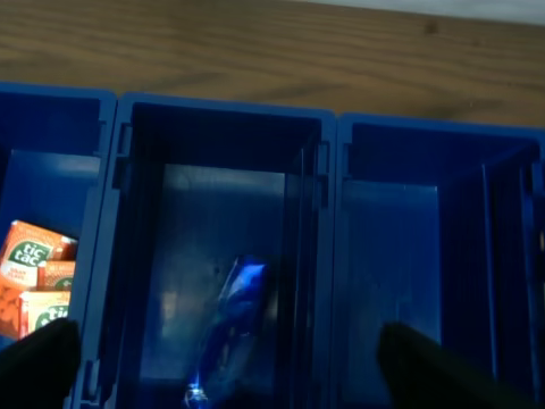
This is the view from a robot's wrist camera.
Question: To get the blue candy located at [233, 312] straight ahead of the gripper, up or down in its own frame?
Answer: Down

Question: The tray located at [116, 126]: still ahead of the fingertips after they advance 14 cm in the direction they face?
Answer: No

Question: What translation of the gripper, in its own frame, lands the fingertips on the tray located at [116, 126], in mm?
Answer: Left by 54 mm; up by 28 mm; forward by 89 mm

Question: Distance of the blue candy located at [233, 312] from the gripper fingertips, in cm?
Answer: 10.6 cm

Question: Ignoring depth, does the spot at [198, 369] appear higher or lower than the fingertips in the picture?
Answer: Lower

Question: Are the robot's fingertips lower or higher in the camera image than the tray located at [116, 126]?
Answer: Lower

